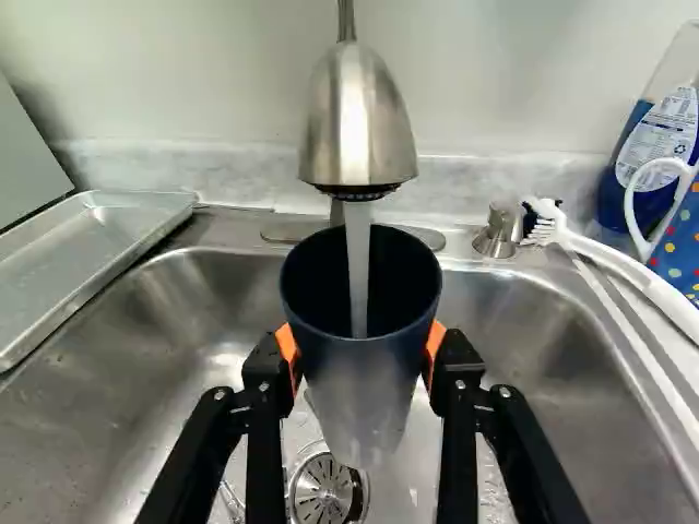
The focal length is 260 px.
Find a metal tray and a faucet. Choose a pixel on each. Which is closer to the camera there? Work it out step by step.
Metal tray: at (122, 231), depth ≈ 39.1 cm
Faucet: at (496, 240), depth ≈ 33.2 cm
Compare the depths: 33.2 < 39.1
Answer: faucet
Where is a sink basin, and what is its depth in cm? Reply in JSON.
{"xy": [98, 404], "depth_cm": 28.5}
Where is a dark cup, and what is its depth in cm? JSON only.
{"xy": [360, 433], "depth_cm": 14.6}
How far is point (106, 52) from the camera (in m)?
0.347
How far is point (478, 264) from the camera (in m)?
0.327
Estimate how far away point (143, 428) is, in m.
0.339
